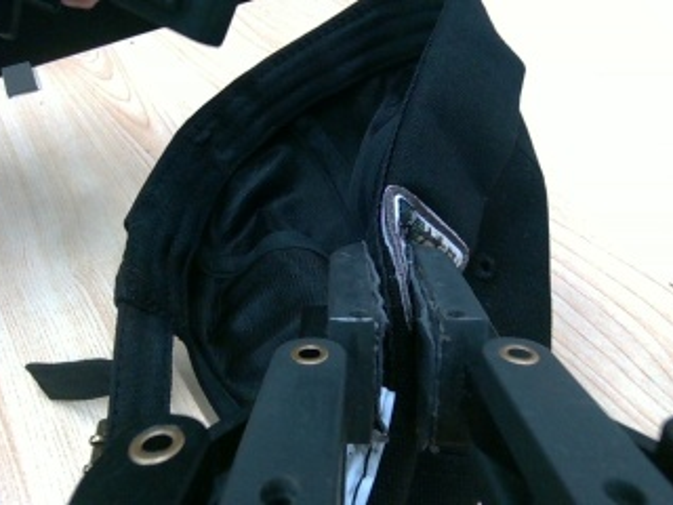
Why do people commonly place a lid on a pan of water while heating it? A lid retains heat, which helps the water come to a boil sooner.
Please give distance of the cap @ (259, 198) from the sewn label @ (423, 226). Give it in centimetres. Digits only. 10.3
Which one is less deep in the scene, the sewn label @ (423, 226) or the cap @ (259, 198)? sewn label
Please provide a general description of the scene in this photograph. A dark fabric cap lies on a pale surface with a wood-grain pattern. The two black jaws of a gripper are closed around part of the cap, near a patch with a light border. Another dark object is partly visible at the upper left.
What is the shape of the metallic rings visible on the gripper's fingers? The metallic rings are circular.
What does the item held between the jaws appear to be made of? It appears to be made of woven fabric.
